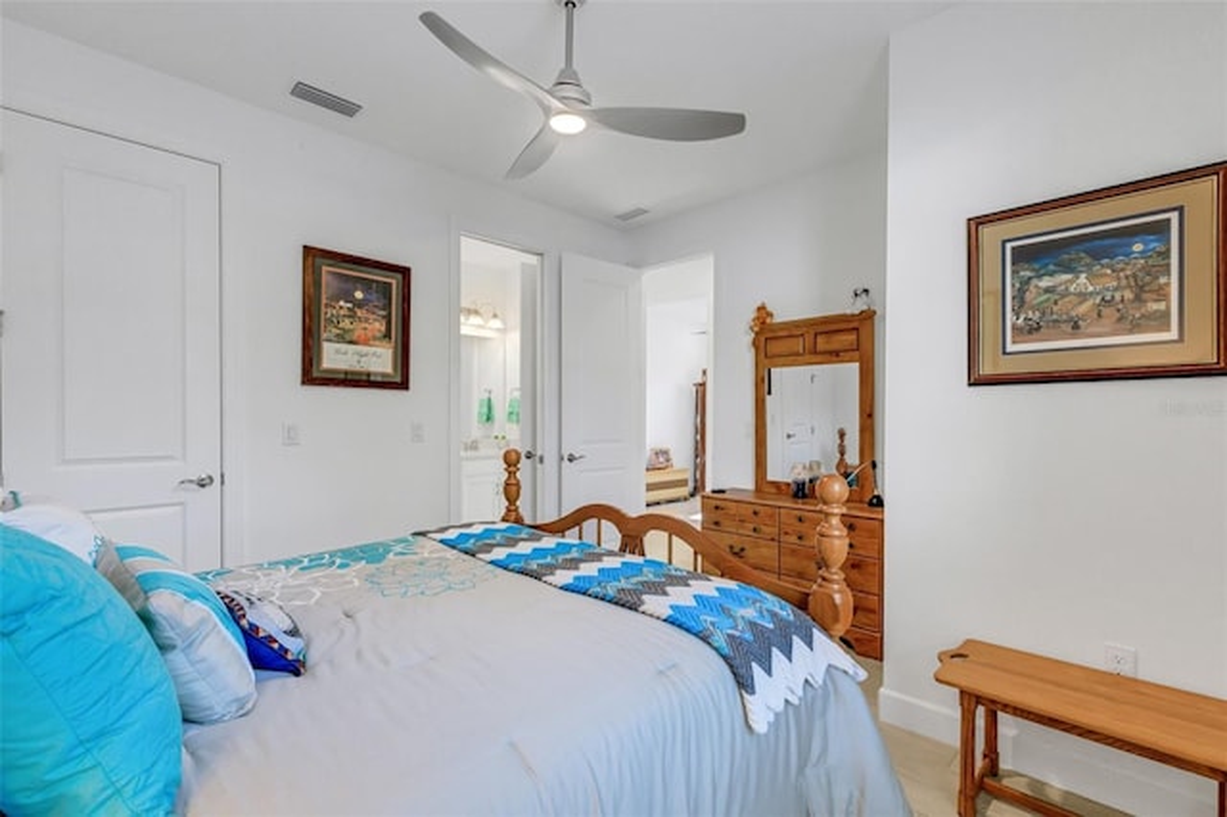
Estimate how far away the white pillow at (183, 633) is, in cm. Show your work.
Endpoints: (142, 546), (219, 722)
Physical size ~ 31.1 cm
Apparent size = sqrt((219 - 142)**2 + (722 - 546)**2) = 192 px
Focal length ~ 590 px
Distance from the camera = focal length * physical size / apparent size = 590 * 31.1 / 192 = 95.6 cm
